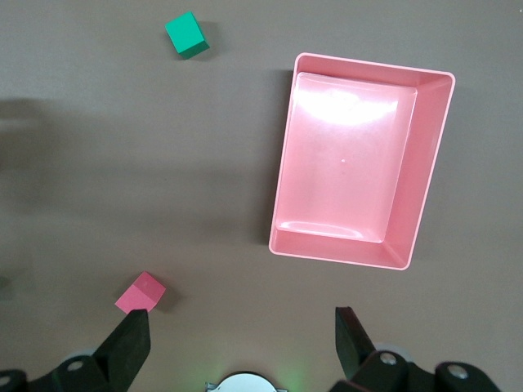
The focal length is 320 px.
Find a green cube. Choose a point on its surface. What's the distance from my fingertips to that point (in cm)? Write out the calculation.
Where the fingertips would meet: at (242, 312), depth ~ 16.4 cm
Green cube: at (184, 30), depth ~ 51.2 cm
Forward = object depth - fingertip depth = 51.2 - 16.4 = 34.8 cm
Right of the fingertips ~ -11.8 cm
Down from the fingertips ~ -33.2 cm
Straight-line distance = sqrt(forward**2 + right**2 + down**2) = sqrt(34.8**2 + (-11.8)**2 + (-33.2)**2) = 49.5 cm
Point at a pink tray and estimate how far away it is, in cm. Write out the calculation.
Position in the image: (365, 122)
Edge pixels: (283, 152), (431, 173)
Apparent span = sqrt((431 - 283)**2 + (173 - 152)**2) = 149 px
Actual span ~ 25.5 cm
Depth = focal length * actual span / apparent span = 320 * 25.5 / 149 = 54.8 cm
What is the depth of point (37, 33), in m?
0.563
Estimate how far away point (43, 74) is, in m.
0.579
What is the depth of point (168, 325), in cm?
69.4
